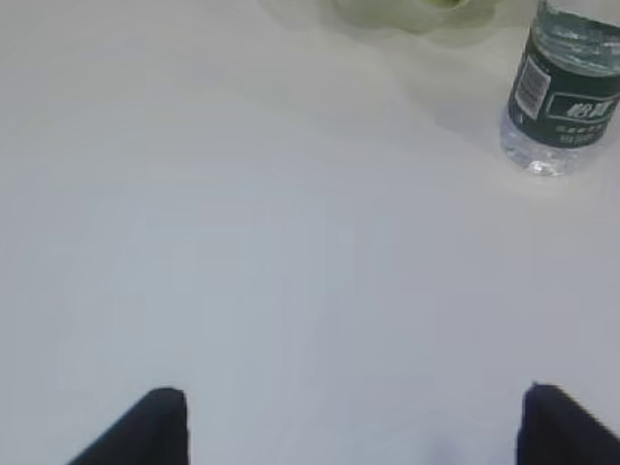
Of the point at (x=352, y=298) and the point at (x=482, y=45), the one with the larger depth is the point at (x=482, y=45).
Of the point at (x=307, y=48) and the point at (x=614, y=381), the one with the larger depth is the point at (x=307, y=48).
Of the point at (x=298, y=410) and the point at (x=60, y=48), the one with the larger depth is the point at (x=60, y=48).
